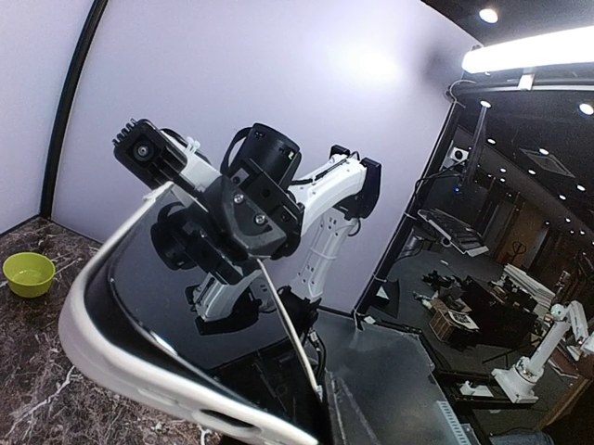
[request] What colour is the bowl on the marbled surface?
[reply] The bowl is yellowish green.
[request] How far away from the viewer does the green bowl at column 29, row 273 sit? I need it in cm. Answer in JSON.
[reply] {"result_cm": 49.8}
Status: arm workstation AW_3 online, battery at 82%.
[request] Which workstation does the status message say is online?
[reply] AW_3
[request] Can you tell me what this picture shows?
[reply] A white and black robot arm stands in front of a pale wall beside a dark marbled surface with a small bowl on it, with a dim room and another white robot arm off to the right.
